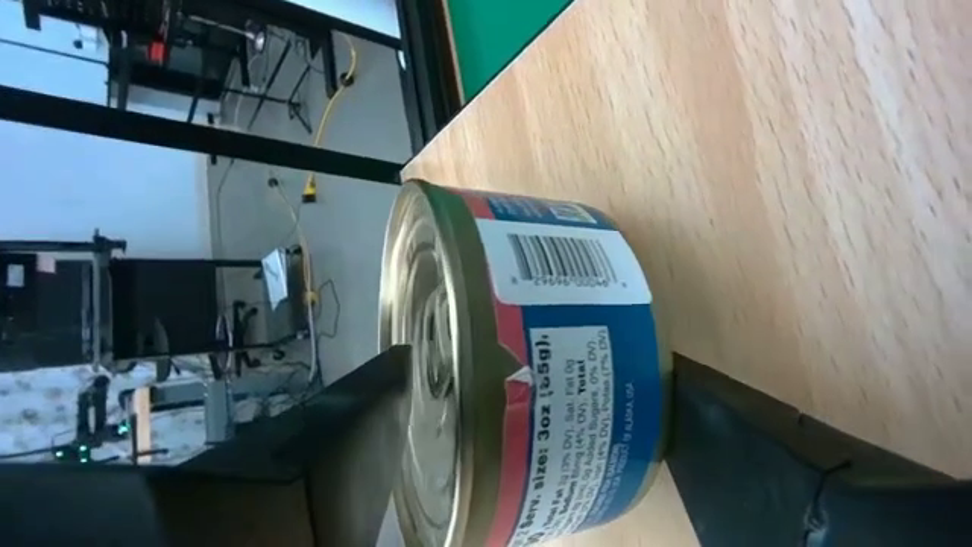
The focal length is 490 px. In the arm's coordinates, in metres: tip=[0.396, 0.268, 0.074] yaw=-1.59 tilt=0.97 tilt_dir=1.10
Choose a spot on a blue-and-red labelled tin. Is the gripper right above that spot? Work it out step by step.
Blue-and-red labelled tin: at (524, 382)
Where the gripper would land: (536, 364)
Gap right in the picture: about 0.018 m (measured in the arm's xy plane; from this camera angle, the point appears left of the landing spot)
Gap up in the picture: about 0.000 m
Picture right, in the arm's axes = (cos(yaw), sin(yaw)) = (cos(-1.59), sin(-1.59)) = (-0.019, -1.000)
Picture up, in the arm's axes = (-sin(yaw), cos(yaw)) = (1.000, -0.019)
Move = gap right * picture right + gap up * picture up = 0.018 * (-0.019, -1.000) + 0.000 * (1.000, -0.019) = (0.000, -0.018) m
Target = tip + move = (0.396, 0.268) + (0.000, -0.018) = (0.396, 0.250) m
Distance to move = sqrt(0.000^2 + (-0.018)^2) = 0.018 m
Lined up (within 0.02 m)? 0.018 < 0.02, so yes
